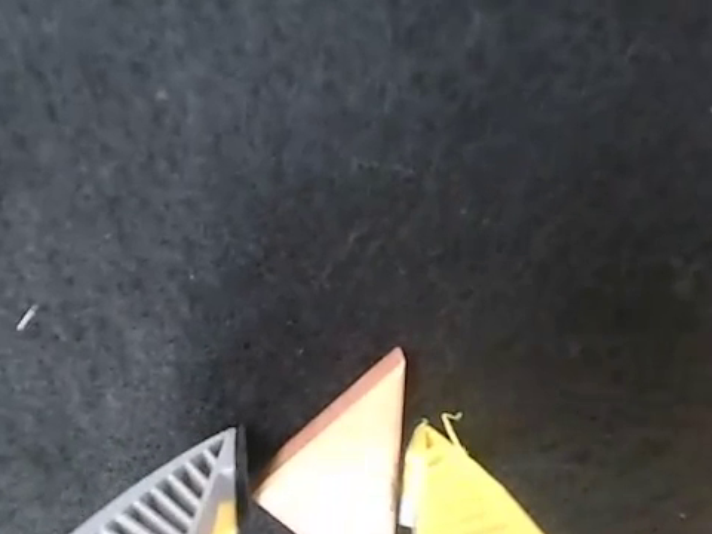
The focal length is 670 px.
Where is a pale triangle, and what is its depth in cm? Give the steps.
Location: (338, 491)
Edges: (271, 468), (399, 478)
Apparent span = sqrt((399 - 271)**2 + (478 - 468)**2) = 128 px
Actual span ~ 2.1 cm
Distance from the camera = focal length * actual span / apparent span = 670 * 2.1 / 128 = 11.0 cm
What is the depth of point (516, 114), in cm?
9.0
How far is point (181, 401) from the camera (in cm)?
11.0
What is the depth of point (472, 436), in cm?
11.3
